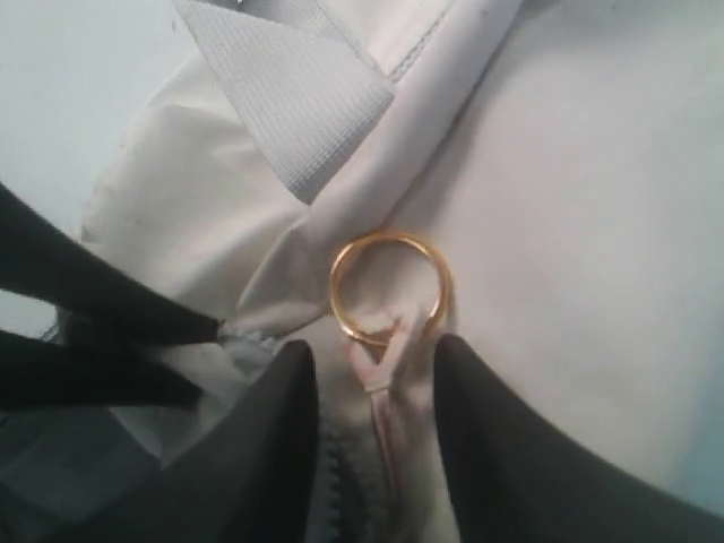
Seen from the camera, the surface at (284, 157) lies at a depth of 6.0 in.
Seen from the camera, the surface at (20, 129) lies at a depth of 11.4 in.
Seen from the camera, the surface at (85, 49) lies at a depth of 11.1 in.
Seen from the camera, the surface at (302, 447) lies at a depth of 3.9 in.
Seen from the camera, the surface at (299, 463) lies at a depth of 3.8 in.
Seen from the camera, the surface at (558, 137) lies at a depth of 6.0 in.
